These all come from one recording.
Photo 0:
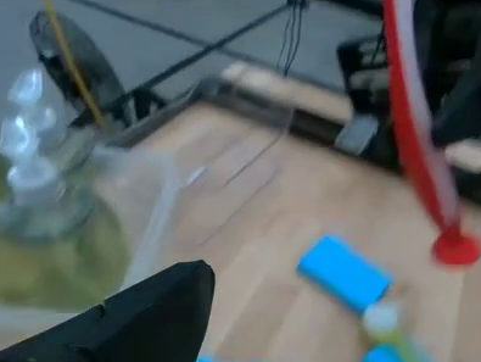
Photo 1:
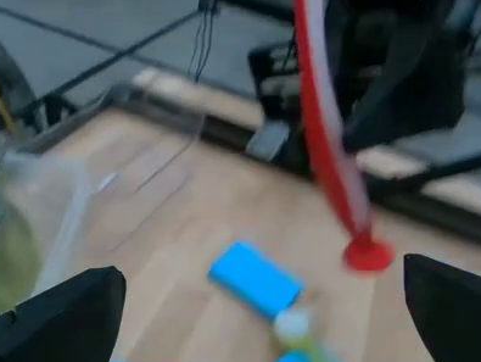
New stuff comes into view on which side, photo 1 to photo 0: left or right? left
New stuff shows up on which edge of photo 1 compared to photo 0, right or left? right
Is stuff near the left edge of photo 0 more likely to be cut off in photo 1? yes
